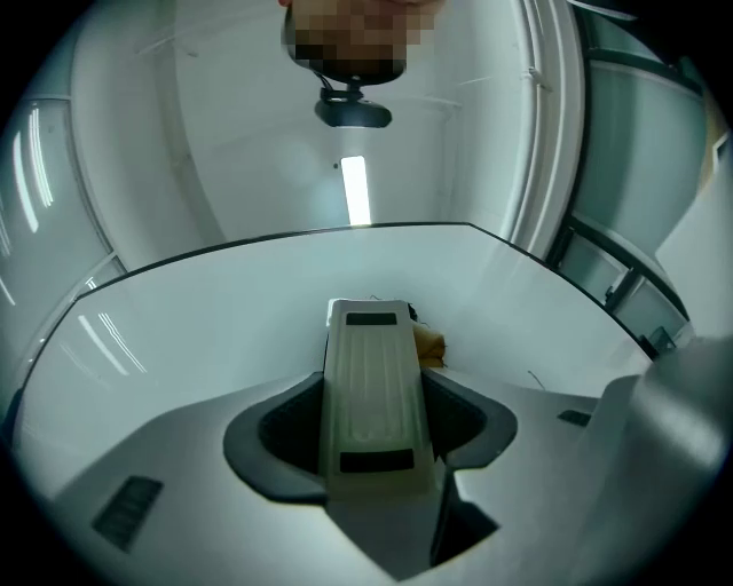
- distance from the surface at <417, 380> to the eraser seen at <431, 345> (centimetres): 3.1
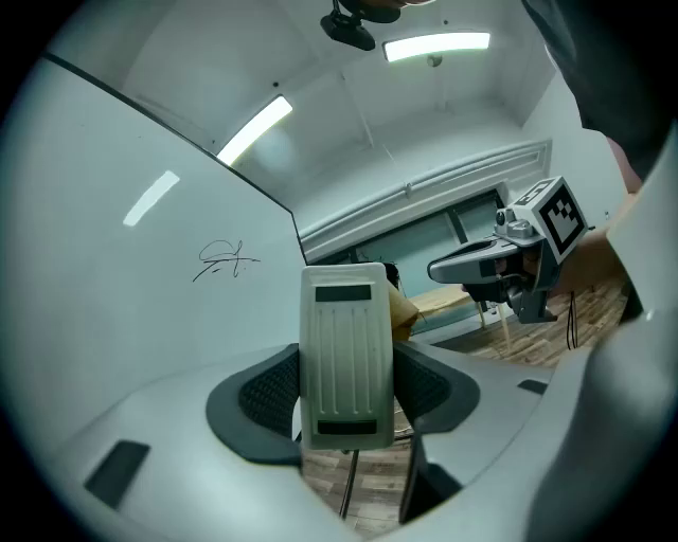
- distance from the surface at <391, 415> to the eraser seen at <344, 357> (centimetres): 4.5
